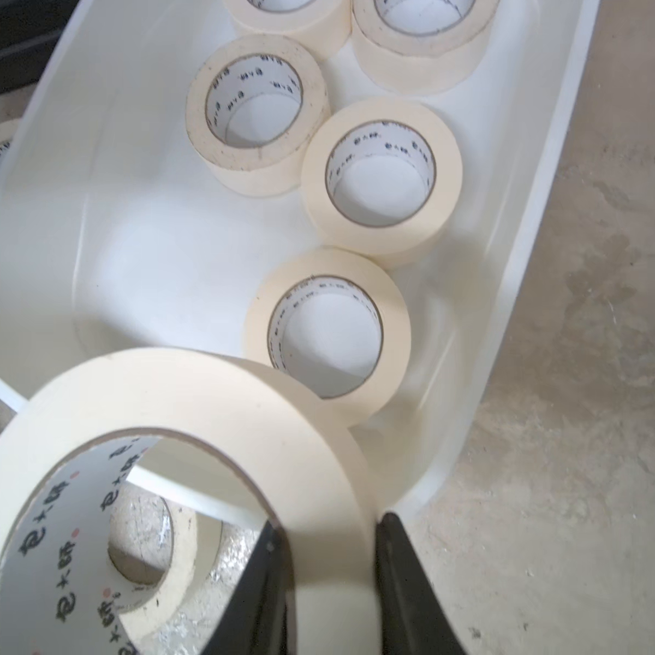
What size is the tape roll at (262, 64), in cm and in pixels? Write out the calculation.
Physical size ≈ 12.1 cm
Edge pixels: (223, 183), (287, 39)
Apparent size = √((287 - 223)² + (183 - 39)²) = 158 px
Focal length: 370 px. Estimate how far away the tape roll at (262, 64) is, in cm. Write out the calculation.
Distance = focal length × physical size / apparent size = 370 × 12.1 / 158 = 28.3 cm
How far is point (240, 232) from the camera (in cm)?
31.2
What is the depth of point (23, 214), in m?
0.254
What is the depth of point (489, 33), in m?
0.297
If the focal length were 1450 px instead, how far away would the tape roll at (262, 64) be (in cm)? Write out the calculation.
Distance = focal length × physical size / apparent size = 1450 × 12.1 / 158 = 111.0 cm
